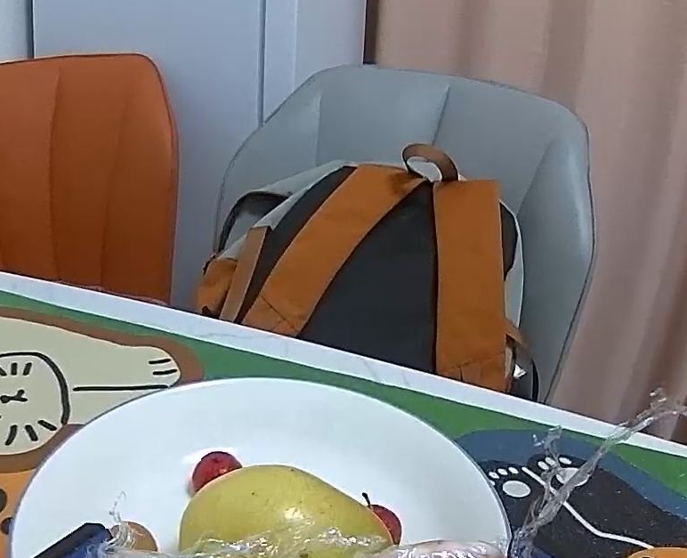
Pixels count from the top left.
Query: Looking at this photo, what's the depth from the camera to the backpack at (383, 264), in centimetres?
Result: About 68.2 centimetres
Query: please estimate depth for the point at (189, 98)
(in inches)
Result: About 42.2 inches
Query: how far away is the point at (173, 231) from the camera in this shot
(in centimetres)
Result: About 101.6 centimetres
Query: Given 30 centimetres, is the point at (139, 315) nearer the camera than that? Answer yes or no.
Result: No
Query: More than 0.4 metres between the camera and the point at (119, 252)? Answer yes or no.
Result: Yes
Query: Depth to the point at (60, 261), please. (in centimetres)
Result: About 107.2 centimetres
